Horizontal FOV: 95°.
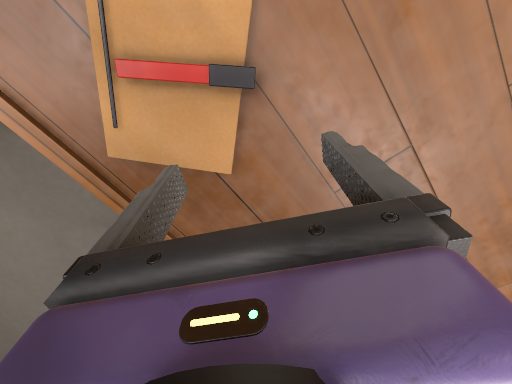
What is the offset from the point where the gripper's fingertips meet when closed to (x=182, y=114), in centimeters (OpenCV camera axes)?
(-10.4, -9.1, 16.2)

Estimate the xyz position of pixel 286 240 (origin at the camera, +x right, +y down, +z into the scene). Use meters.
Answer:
(0.009, 0.014, 0.068)

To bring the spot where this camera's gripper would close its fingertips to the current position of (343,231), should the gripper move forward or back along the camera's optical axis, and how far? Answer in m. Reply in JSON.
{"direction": "back", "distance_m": 0.118}

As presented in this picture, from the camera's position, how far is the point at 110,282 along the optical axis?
0.224 ft

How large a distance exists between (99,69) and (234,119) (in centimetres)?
19.1

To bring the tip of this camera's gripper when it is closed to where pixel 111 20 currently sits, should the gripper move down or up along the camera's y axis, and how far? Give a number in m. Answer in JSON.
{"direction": "up", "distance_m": 0.191}

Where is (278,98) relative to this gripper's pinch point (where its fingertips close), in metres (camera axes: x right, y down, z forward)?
(0.037, -0.114, 0.159)

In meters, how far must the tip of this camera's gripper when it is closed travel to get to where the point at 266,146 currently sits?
0.20

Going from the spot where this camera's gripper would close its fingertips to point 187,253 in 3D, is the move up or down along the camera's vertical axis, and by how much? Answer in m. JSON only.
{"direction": "down", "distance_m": 0.041}

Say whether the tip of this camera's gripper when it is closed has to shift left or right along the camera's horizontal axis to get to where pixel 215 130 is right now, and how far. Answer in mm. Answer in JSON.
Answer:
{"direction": "left", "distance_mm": 57}

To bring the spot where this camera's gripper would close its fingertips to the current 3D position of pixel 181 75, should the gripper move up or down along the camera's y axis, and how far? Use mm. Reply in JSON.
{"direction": "up", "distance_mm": 129}

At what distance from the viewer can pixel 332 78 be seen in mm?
331

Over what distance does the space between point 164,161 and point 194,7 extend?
0.696 ft

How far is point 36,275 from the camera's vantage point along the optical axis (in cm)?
163.5

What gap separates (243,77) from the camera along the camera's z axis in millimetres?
304

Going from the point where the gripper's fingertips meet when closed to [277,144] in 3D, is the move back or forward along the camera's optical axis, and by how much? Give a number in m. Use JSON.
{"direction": "forward", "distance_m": 0.192}

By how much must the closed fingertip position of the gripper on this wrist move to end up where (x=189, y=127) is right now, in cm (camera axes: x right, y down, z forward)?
(-9.6, -7.5, 17.1)

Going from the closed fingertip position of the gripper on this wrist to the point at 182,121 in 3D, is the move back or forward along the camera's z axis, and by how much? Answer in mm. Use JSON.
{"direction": "forward", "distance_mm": 167}

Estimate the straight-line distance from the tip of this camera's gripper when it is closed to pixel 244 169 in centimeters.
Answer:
21.3

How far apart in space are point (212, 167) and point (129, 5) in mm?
227
